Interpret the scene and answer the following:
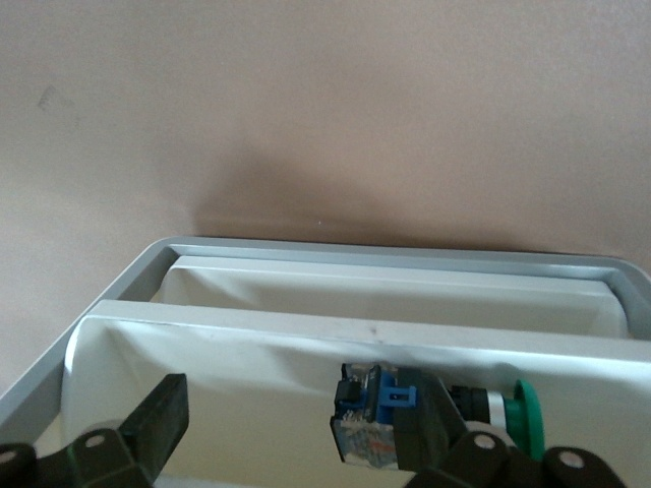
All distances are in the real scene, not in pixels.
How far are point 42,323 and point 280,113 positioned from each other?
1.035 feet

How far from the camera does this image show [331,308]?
239mm

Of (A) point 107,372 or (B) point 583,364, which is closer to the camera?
(B) point 583,364

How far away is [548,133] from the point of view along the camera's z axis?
18.9cm

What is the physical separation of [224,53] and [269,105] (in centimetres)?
3.3

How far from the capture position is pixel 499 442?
103mm

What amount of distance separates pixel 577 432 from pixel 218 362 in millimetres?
159

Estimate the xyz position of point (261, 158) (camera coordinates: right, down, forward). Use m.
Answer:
(-0.038, -0.052, 0.225)

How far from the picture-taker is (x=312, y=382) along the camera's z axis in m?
0.18

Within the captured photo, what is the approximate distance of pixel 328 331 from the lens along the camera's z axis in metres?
0.16

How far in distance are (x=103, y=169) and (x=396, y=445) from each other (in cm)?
23.6

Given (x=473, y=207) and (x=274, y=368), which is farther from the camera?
(x=473, y=207)

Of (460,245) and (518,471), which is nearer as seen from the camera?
(518,471)

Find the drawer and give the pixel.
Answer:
(306,347)

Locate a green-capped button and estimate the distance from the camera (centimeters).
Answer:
(526, 419), 14.4 centimeters

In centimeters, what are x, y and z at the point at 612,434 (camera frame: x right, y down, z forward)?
(11.7, 7.7, 16.1)

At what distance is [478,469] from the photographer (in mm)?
93

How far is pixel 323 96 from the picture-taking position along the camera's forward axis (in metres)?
0.20

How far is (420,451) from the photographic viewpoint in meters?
0.15
